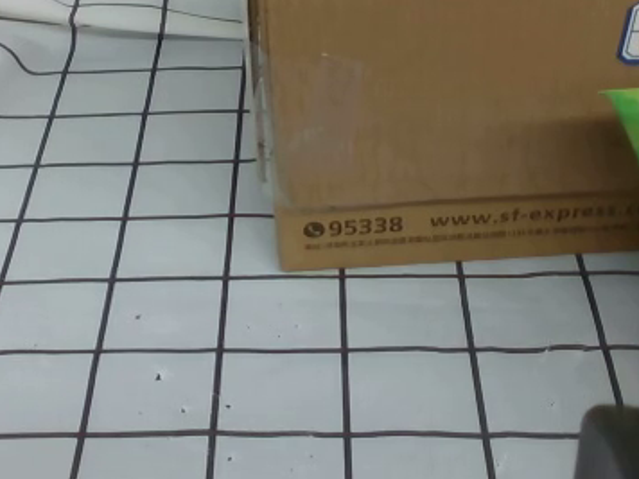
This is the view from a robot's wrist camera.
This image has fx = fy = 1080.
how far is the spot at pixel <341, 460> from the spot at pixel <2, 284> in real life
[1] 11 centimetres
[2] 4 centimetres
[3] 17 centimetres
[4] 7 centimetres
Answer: [3]
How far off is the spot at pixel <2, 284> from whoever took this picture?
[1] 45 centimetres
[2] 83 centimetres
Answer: [1]
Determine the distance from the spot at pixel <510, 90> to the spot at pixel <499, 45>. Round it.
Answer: 2 centimetres.
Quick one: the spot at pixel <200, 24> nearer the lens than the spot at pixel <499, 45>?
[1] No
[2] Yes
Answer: [1]
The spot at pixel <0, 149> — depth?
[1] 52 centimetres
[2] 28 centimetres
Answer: [1]
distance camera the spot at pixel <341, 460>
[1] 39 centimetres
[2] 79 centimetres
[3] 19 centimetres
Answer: [1]
